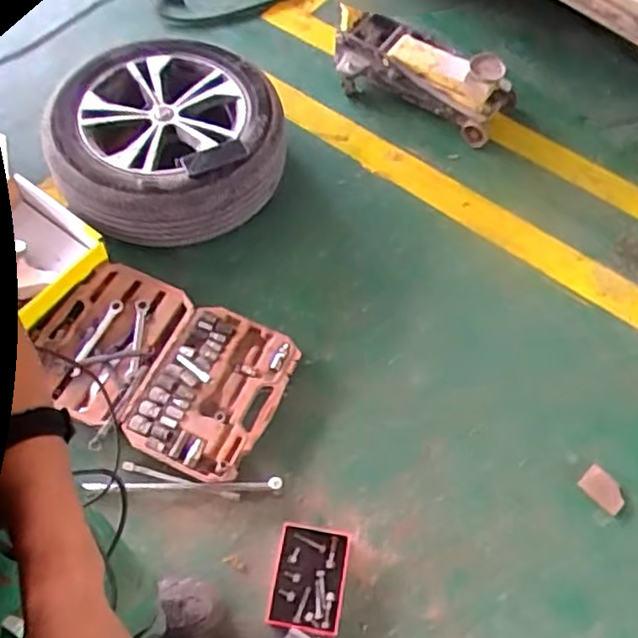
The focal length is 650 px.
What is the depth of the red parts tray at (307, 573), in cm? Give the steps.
Edge pixels: (319, 528), (301, 632)
True size ≈ 21.6 cm
Apparent size = √((319 - 301)² + (632 - 528)²) = 106 px
Depth = focal length × true size / apparent size = 650 × 21.6 / 106 = 132.5 cm
